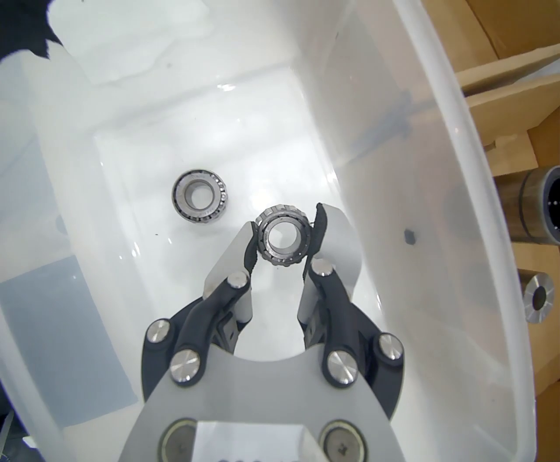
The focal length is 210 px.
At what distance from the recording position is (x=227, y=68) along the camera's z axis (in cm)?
15.0

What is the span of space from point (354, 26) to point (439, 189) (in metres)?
0.09

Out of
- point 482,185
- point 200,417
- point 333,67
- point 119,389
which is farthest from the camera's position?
point 119,389

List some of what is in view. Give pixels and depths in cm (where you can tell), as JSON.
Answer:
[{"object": "bearing", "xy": [282, 258], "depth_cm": 12.3}, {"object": "clear bin", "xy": [437, 175]}]

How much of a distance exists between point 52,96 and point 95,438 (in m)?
0.27

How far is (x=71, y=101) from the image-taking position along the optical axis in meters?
0.12

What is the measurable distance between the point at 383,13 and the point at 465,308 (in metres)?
0.14

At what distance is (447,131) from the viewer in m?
0.08

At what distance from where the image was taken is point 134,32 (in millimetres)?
100

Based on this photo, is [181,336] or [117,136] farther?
[117,136]

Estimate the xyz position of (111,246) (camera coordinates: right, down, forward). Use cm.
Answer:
(-12.2, 1.8, 15.5)

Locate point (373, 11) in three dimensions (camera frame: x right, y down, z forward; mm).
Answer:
(45, -95, 85)

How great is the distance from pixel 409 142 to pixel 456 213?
0.04 metres

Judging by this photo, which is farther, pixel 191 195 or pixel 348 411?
pixel 191 195

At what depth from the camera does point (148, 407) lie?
0.164ft

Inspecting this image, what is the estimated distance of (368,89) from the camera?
0.11 metres

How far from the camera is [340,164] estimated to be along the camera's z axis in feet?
0.52

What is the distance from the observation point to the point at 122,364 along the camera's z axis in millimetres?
155
